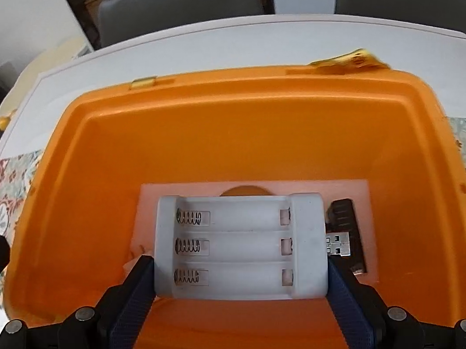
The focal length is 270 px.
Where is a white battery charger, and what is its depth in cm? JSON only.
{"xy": [227, 247], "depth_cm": 11.6}
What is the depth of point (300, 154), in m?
0.236
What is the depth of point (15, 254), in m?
0.136
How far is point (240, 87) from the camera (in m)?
0.180
